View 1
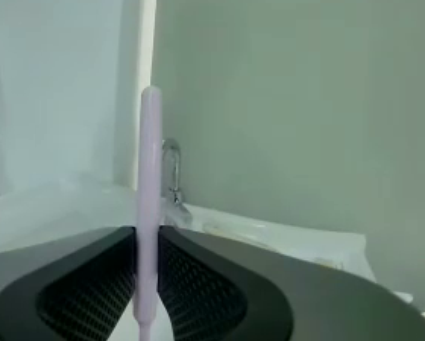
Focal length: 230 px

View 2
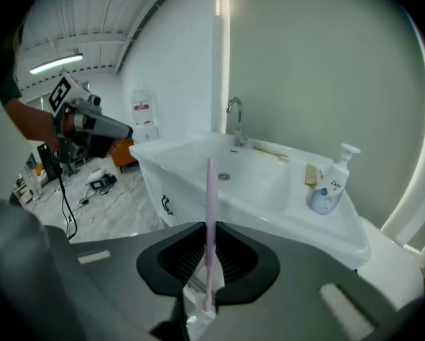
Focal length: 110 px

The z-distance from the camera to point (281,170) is 45cm.
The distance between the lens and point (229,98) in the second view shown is 73cm.
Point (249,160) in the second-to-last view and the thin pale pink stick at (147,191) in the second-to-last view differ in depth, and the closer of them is the thin pale pink stick at (147,191) in the second-to-last view.
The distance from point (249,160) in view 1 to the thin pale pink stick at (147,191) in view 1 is 65cm.
